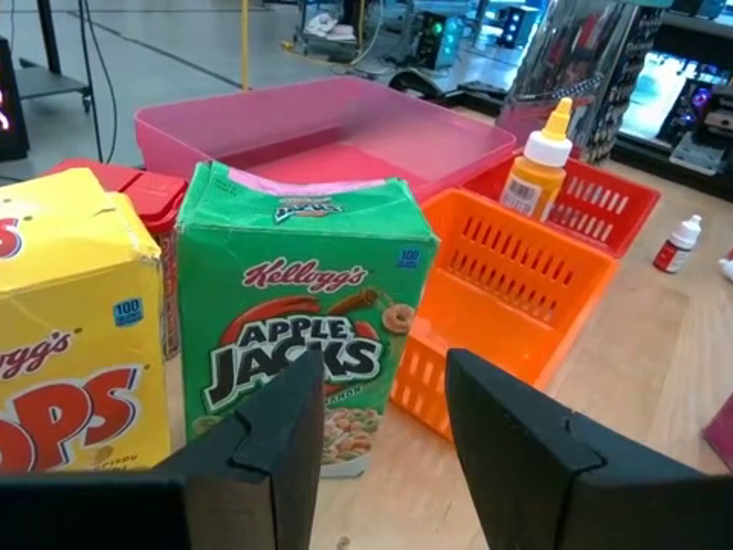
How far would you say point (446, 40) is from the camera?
12.127 feet

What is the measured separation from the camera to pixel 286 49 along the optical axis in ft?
12.458

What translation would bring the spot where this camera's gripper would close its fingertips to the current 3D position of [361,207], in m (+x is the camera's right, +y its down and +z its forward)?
(-0.005, -0.040, 0.037)

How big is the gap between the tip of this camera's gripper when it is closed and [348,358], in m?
0.052

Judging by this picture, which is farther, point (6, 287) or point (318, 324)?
point (318, 324)

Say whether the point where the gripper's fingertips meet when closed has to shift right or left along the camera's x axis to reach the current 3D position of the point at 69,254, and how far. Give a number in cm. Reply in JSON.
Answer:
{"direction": "left", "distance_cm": 6.9}

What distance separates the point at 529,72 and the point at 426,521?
1.228ft

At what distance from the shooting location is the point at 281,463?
6.2cm

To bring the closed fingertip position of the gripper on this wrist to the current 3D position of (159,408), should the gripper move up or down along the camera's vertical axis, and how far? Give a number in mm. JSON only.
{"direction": "down", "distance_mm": 20}

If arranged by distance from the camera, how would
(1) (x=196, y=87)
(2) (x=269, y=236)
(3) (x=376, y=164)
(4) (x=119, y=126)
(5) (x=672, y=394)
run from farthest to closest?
(1) (x=196, y=87)
(4) (x=119, y=126)
(3) (x=376, y=164)
(5) (x=672, y=394)
(2) (x=269, y=236)

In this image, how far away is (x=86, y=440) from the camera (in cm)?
13.1

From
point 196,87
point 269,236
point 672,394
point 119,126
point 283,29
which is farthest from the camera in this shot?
point 283,29

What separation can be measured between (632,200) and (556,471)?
37.9 cm

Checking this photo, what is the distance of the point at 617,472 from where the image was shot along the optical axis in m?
0.059

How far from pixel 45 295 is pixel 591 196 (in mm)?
413

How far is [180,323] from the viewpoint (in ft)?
0.459

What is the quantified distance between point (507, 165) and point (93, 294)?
13.70 inches

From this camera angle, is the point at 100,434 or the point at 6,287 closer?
the point at 6,287

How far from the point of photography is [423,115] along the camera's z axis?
46.3cm

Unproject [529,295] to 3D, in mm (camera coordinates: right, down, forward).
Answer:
(102, 13, 319)

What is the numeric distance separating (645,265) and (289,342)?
1.216ft

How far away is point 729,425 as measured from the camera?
0.830ft

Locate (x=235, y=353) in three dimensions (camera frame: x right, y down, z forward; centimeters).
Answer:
(-4.0, 2.4, 15.0)

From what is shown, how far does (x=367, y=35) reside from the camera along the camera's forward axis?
3.771 metres

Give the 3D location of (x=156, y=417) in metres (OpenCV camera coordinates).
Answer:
(-0.063, 0.043, 0.144)

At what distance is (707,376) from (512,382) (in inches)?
11.58

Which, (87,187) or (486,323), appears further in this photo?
(486,323)
